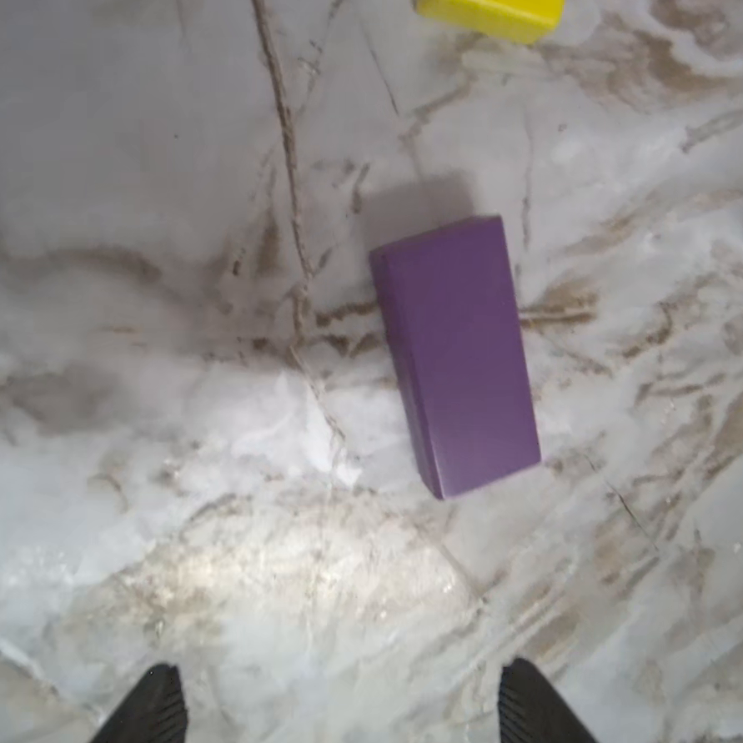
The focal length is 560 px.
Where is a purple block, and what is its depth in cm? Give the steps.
Position in the image: (445, 283)
Edge pixels: (433, 231), (490, 481)
Size in pixels = √((490 - 433)² + (481 - 231)²) = 256 px
Real size ≈ 6.0 cm
Depth = focal length × real size / size in pixels = 560 × 6.0 / 256 = 13.1 cm
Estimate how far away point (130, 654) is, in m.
0.147
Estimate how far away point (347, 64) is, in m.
0.126
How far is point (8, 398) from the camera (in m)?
0.126
